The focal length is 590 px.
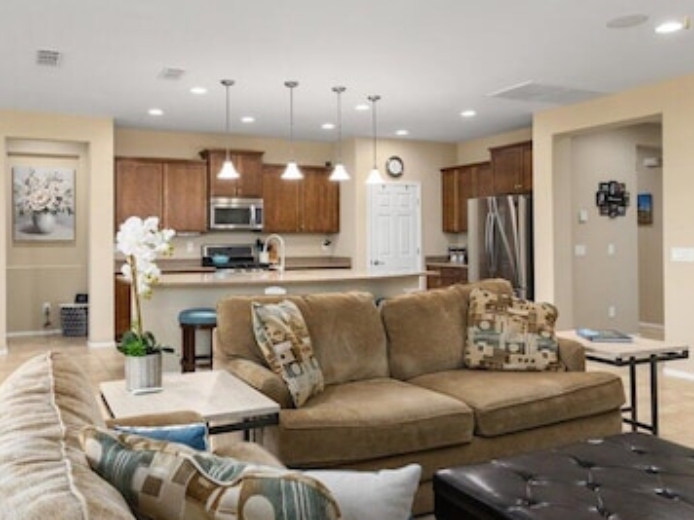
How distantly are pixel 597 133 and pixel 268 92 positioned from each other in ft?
12.6

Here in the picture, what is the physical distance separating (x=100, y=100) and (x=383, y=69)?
286 centimetres

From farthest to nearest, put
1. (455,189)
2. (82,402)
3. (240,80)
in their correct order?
(455,189), (240,80), (82,402)

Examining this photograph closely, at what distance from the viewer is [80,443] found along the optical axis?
3.29 feet

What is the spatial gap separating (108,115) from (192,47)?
8.55 ft

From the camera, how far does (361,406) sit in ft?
8.70

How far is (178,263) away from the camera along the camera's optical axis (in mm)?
7694

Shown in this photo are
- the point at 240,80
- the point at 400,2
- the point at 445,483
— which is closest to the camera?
the point at 445,483

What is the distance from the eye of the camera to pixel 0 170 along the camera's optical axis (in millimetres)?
5919

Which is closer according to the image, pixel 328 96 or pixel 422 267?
pixel 328 96

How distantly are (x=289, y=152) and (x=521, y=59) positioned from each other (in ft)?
13.5

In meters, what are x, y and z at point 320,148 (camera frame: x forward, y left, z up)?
(8.66, 0.42, 1.63)

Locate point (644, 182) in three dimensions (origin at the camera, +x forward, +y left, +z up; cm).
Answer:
(858, -398, 108)

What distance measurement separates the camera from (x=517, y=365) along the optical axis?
134 inches

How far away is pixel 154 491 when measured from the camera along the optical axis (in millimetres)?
922

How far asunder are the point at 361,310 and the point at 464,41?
2.32 meters

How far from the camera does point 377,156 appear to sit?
8.37 metres

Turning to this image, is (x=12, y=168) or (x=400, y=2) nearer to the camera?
(x=400, y=2)

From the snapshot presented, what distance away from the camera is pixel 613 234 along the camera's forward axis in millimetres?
7345

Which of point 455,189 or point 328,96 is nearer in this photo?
point 328,96

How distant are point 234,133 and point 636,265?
17.2ft

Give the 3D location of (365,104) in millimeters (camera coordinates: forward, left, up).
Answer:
(6287, -171, 1652)

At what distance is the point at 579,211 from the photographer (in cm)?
702
